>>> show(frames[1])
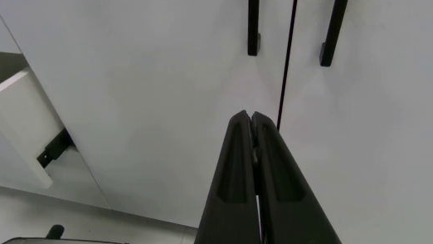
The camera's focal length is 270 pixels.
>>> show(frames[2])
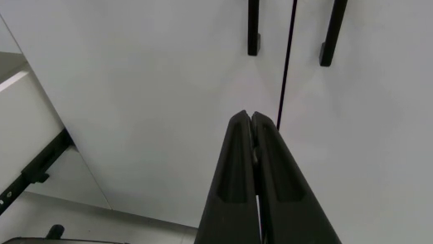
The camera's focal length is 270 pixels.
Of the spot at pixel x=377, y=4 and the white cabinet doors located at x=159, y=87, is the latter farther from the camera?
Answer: yes
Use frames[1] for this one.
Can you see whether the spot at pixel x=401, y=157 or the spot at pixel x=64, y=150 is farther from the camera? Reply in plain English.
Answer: Comparing the spot at pixel x=64, y=150 and the spot at pixel x=401, y=157, the more distant object is the spot at pixel x=64, y=150.
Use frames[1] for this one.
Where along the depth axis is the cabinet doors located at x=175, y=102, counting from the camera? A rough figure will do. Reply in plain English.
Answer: Along the camera's viewing axis, the cabinet doors located at x=175, y=102 is 39 cm out.
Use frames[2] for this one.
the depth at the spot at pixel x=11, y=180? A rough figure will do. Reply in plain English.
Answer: The distance between the lens and the spot at pixel x=11, y=180 is 44 cm.
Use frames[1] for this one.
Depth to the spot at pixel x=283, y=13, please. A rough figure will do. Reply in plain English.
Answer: The spot at pixel x=283, y=13 lies at roughly 27 cm from the camera.
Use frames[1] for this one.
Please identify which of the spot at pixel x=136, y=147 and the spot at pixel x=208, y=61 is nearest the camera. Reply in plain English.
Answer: Of the spot at pixel x=136, y=147 and the spot at pixel x=208, y=61, the camera is closer to the spot at pixel x=208, y=61.
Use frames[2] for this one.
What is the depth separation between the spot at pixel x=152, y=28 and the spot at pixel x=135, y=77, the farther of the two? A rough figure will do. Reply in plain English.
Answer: Subtracting the depth of the spot at pixel x=152, y=28 from that of the spot at pixel x=135, y=77 gives 6 cm.
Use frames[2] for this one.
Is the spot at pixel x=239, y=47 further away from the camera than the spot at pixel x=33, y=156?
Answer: no
